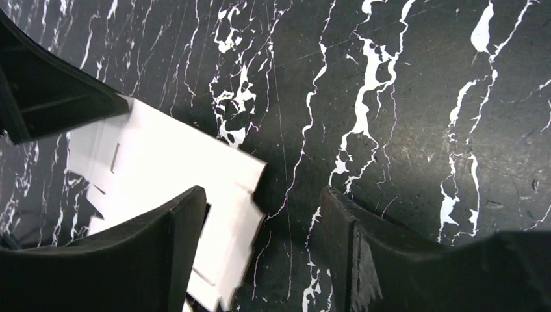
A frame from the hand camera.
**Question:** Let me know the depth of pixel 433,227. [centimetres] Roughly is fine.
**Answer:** Close to 16 cm.

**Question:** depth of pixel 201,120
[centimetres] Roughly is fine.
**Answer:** About 25 cm from the camera.

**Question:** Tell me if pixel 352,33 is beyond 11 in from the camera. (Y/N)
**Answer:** N

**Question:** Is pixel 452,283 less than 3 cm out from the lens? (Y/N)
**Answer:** N

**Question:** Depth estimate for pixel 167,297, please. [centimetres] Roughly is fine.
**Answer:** I'd say 10 cm.

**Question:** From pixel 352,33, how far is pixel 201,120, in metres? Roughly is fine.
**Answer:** The distance is about 0.14 m.

